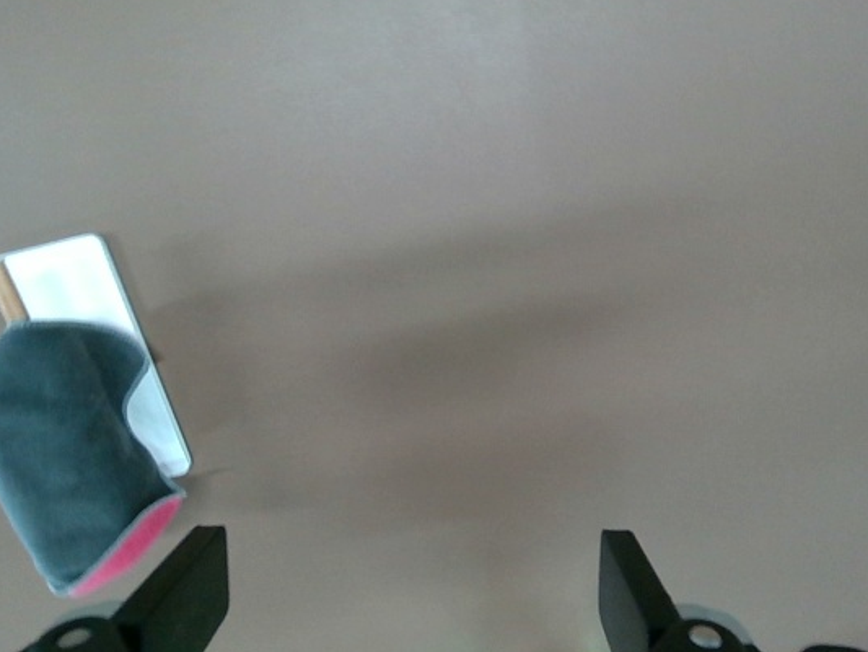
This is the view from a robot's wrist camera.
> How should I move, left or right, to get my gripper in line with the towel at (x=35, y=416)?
Left.
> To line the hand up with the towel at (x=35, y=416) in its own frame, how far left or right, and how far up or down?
Left 310 mm / down 51 mm.
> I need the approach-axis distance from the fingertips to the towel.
304 mm.
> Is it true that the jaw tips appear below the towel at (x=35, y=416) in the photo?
Yes.
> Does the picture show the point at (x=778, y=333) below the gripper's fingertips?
No.
